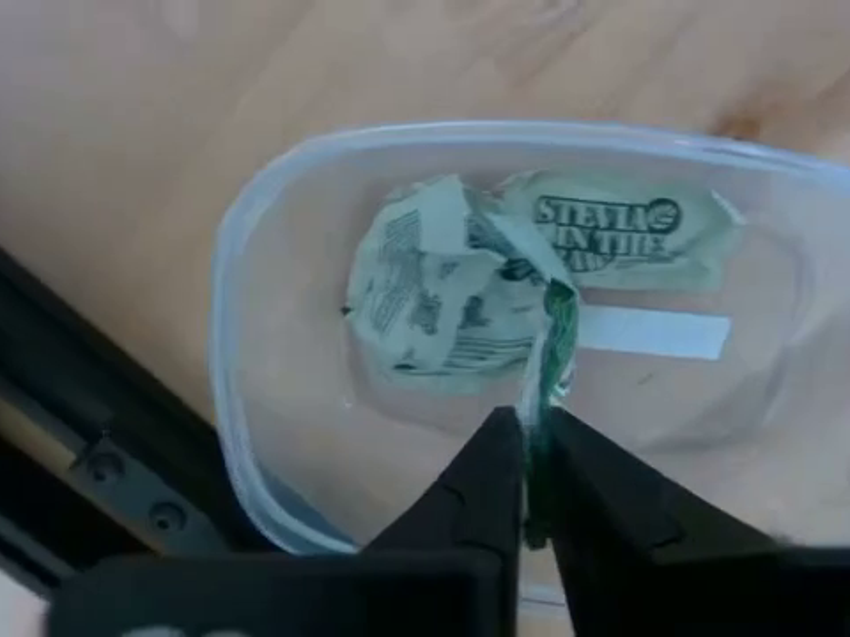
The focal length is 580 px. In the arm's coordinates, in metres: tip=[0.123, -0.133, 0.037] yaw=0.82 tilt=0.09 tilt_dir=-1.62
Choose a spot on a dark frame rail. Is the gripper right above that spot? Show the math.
Dark frame rail: pixel (22, 441)
Spot straight below the gripper: (521, 354)
Offset right in the picture ≈ -0.152 m
Offset up in the picture ≈ -0.041 m
Picture right, in the arm's axes = (cos(yaw), sin(yaw)) = (cos(0.82), sin(0.82)) = (0.682, 0.731)
Picture up, in the arm's axes = (-sin(yaw), cos(yaw)) = (-0.731, 0.682)
Move = offset right × picture right + offset up × picture up = -0.152 × (0.682, 0.731) + (-0.041) × (-0.731, 0.682) = (-0.074, -0.139) m
New position = tip + move = (0.123, -0.133) + (-0.074, -0.139) = (0.049, -0.272) m
Length of the move = √((-0.074)² + (-0.139)²) = 0.157 m
Lined up (within 0.02 m)? 0.157 ≥ 0.02, so no
